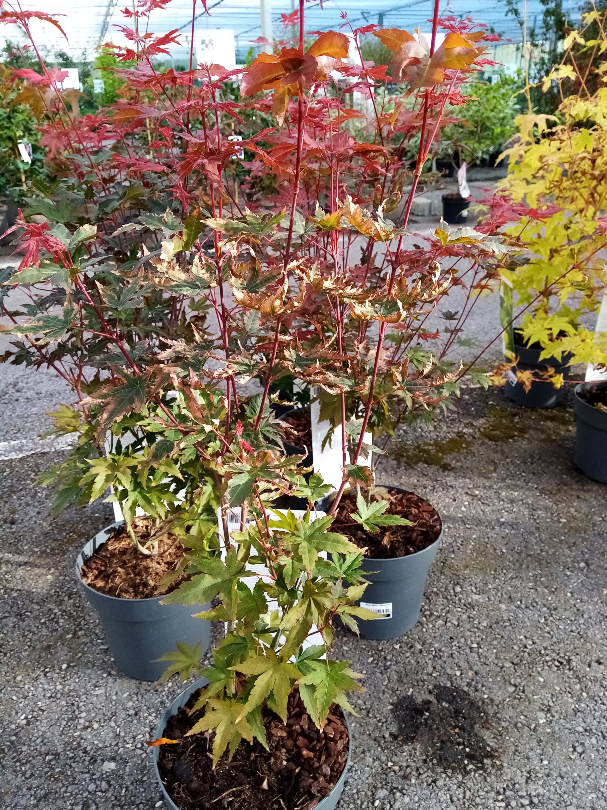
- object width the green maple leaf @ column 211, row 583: 0.09 metres
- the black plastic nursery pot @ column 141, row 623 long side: 0.21 metres
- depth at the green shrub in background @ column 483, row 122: 4.69 metres
